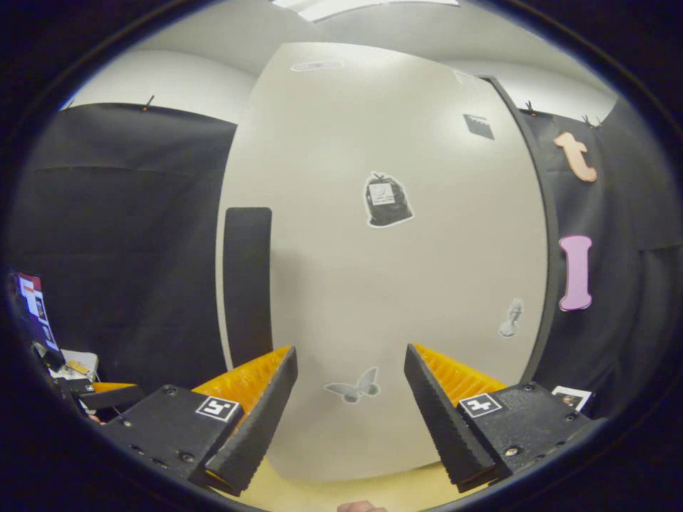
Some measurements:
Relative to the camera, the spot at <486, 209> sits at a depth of 0.196 m.
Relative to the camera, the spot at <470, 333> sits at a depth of 0.185 m.
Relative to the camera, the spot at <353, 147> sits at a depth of 0.189 m.
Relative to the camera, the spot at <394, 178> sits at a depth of 0.189 m.
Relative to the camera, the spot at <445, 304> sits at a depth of 0.184 m.
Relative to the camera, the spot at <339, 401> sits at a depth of 0.169 m.
